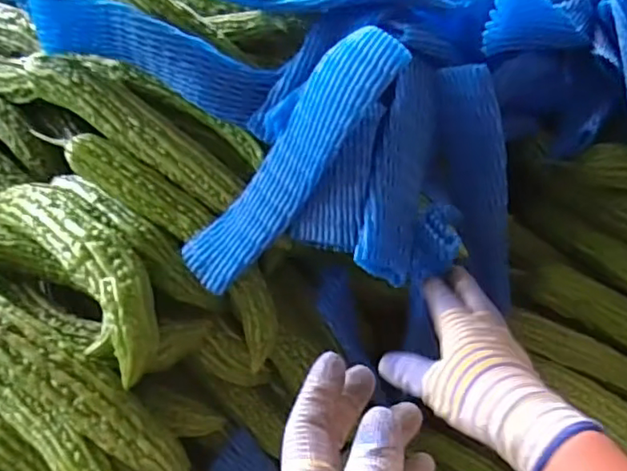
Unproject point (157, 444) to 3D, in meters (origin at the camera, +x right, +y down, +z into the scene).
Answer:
(-0.117, 0.158, 0.430)

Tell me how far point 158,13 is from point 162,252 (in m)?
0.204

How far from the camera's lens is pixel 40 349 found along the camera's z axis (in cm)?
44.0

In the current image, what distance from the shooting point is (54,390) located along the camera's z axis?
433mm

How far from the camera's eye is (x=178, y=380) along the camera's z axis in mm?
537

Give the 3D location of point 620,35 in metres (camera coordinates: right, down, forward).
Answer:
(0.302, -0.196, 0.578)

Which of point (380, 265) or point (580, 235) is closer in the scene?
point (380, 265)

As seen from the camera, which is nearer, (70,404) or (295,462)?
(295,462)

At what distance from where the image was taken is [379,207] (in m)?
0.449

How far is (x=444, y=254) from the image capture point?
0.453m

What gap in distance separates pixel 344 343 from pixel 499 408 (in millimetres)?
182

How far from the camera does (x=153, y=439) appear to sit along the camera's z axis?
0.431m

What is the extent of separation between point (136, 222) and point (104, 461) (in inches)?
7.67

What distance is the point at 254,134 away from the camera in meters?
0.492

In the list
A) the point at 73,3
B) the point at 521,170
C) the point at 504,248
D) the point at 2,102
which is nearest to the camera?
the point at 73,3

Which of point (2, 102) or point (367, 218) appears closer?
point (367, 218)

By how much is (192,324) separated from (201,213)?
0.322 feet

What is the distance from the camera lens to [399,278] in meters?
0.451

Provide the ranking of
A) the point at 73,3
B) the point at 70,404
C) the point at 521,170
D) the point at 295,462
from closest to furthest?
the point at 295,462 → the point at 70,404 → the point at 73,3 → the point at 521,170

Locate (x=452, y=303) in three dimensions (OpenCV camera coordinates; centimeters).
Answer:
(10.4, 5.1, 43.3)

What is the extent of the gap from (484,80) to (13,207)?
16.70 inches

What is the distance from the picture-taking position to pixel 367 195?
45.1 centimetres

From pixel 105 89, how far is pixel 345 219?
9.56 inches
